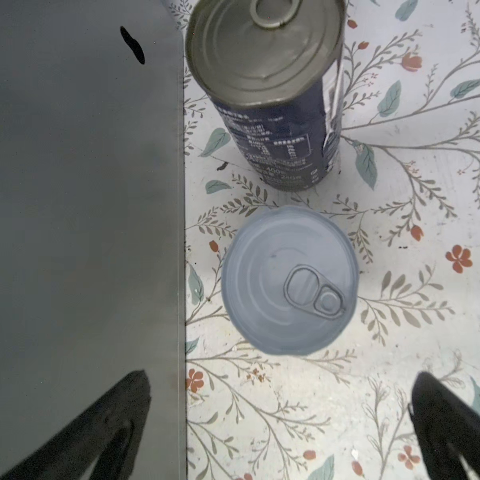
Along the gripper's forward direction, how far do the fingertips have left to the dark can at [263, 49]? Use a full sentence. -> In the gripper's forward direction, the gap from the tips to the dark can at [263, 49] measures 8.0 centimeters.
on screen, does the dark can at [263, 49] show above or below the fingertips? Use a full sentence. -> In the picture, the dark can at [263, 49] is above the fingertips.
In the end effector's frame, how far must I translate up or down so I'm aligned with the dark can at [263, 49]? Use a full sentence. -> The gripper's vertical error to the dark can at [263, 49], expressed in its own frame, is 10.3 centimeters up.
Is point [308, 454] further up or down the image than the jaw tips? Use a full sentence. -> Point [308, 454] is further down in the image.
